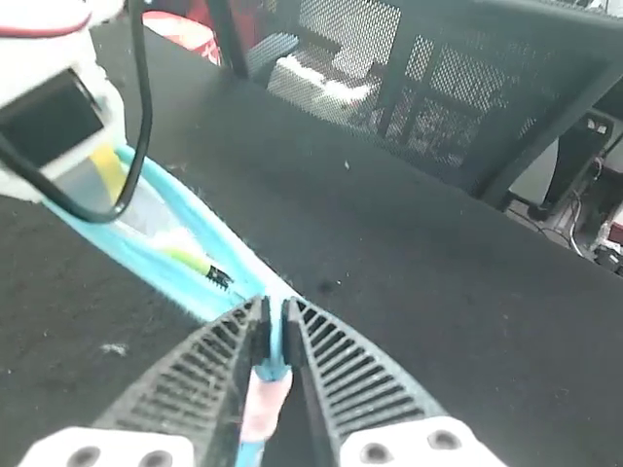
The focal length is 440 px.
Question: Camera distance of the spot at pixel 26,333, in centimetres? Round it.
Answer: 31 cm from the camera.

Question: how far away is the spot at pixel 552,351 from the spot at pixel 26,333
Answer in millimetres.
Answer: About 387 mm, straight-line.

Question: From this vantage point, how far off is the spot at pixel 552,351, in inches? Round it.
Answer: The spot at pixel 552,351 sits about 13 in away.

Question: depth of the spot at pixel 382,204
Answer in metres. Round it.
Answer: That's 0.43 m.

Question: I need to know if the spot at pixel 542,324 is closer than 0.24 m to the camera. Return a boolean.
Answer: false

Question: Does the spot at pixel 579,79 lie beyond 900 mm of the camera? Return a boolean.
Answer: false

